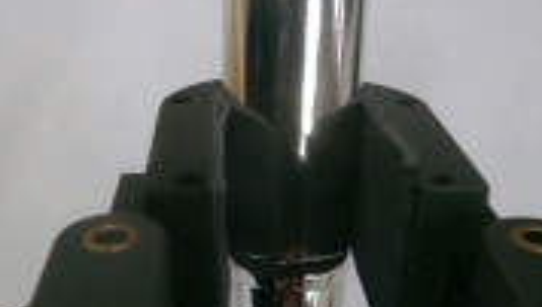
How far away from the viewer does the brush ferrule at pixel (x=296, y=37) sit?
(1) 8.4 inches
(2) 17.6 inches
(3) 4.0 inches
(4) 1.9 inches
3
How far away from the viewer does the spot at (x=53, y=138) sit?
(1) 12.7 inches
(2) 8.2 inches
2
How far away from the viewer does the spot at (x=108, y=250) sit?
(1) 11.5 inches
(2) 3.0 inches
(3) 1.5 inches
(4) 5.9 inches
2
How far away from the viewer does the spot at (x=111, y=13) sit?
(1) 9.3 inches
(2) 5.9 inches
1
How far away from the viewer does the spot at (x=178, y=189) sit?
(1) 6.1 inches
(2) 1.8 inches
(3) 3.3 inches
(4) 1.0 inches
3
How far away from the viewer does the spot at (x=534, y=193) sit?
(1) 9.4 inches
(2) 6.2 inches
1
